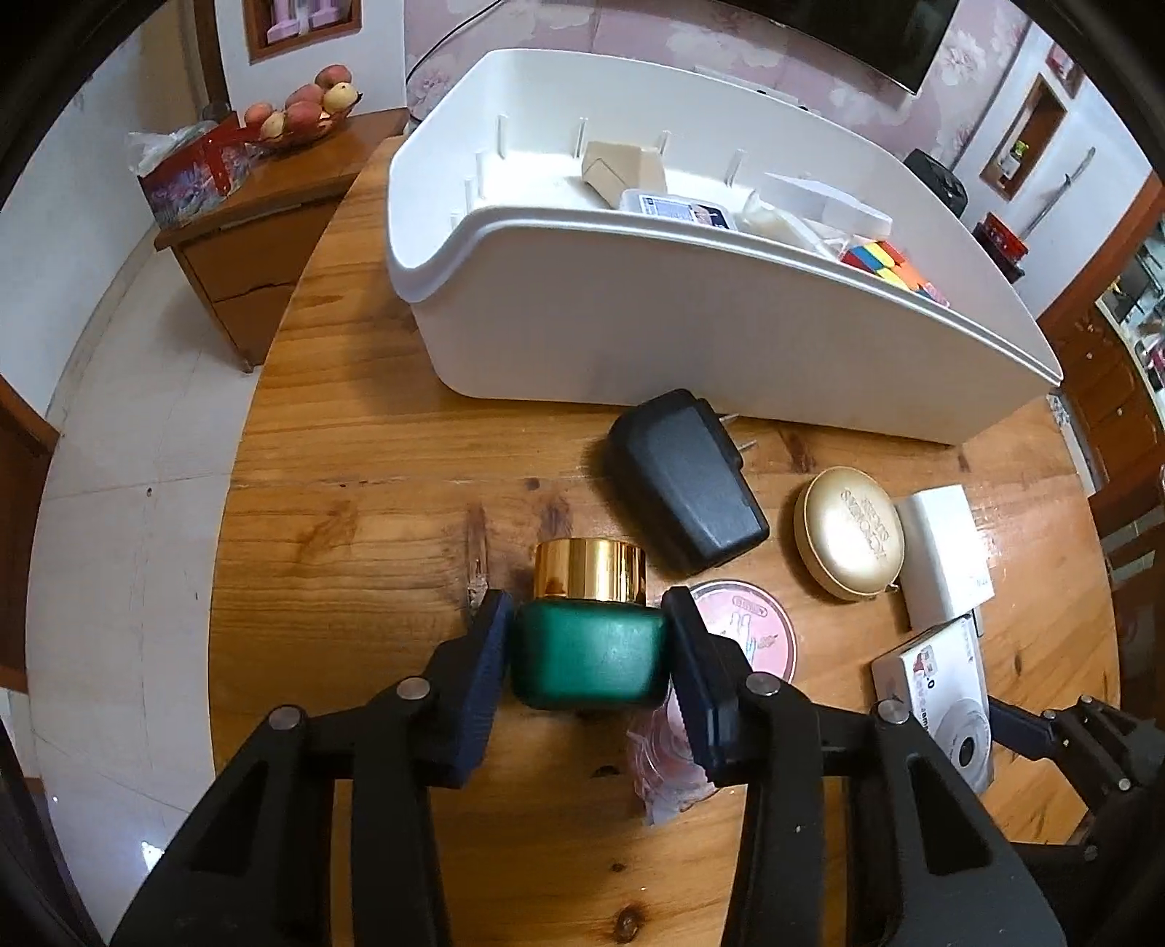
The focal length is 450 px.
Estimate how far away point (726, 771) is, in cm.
6.1
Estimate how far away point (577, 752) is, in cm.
11.5
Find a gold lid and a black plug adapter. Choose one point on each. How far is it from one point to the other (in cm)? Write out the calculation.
Gold lid: at (590, 572), depth ≈ 10.7 cm
Black plug adapter: at (685, 481), depth ≈ 13.2 cm
Difference in the image plane ≈ 3.6 cm
Depth difference = 13.2 - 10.7 = 2.5 cm
Straight-line distance = √(difference in the image plane² + depth difference²) = √(3.6² + 2.5²) = 4.4 cm
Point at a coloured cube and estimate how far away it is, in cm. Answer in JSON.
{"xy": [887, 263], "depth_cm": 16.6}
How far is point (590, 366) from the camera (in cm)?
13.8
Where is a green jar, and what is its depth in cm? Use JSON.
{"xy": [588, 660], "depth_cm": 9.2}
